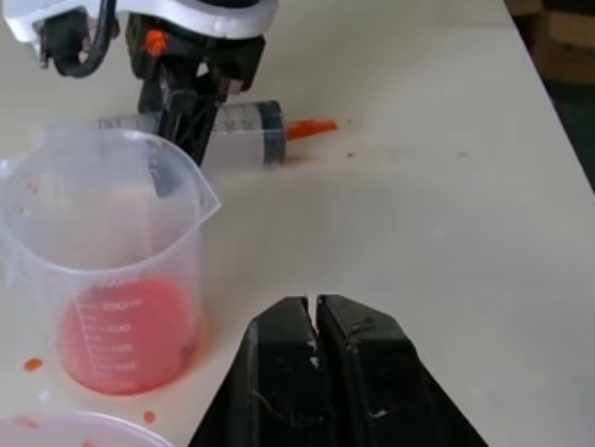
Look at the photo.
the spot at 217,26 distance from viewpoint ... 30.2 centimetres
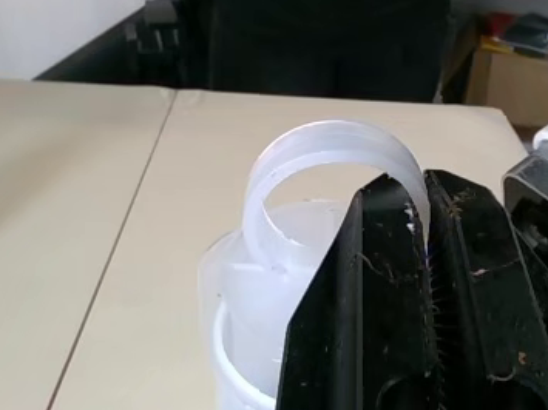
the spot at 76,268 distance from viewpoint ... 46.3 centimetres
